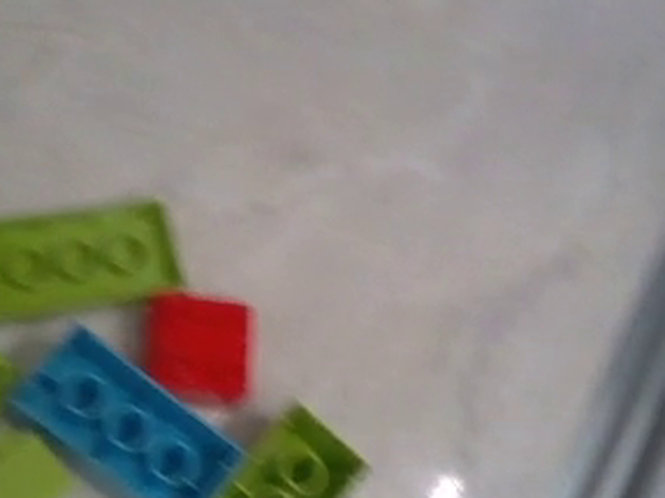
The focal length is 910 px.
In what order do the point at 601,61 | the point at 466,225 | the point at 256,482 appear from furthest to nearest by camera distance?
1. the point at 601,61
2. the point at 466,225
3. the point at 256,482

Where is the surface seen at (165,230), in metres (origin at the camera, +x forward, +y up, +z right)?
(0.298, 0.006, -0.055)

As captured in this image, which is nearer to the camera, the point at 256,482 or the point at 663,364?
the point at 256,482

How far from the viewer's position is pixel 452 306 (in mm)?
347

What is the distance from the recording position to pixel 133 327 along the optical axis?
292 millimetres

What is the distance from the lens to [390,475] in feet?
1.01

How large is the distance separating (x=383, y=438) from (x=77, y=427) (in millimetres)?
108

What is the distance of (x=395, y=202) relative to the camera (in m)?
0.35

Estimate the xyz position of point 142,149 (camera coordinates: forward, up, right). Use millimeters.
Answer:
(321, 34, -67)

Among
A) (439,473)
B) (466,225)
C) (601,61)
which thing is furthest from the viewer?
(601,61)

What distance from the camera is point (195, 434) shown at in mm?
269

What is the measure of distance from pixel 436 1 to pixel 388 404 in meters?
0.18

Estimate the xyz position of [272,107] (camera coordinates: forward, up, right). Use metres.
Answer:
(0.350, 0.052, -0.023)

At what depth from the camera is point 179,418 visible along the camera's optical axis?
268 mm

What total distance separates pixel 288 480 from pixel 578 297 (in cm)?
15.8

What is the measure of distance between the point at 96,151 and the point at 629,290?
22.1cm

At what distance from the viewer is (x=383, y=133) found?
366mm

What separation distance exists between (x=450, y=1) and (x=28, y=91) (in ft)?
0.62

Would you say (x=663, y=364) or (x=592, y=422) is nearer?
(x=592, y=422)

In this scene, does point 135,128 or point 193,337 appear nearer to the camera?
point 193,337

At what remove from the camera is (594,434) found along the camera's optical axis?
0.35 m

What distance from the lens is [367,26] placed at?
385mm

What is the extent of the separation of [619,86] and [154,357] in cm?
26.2
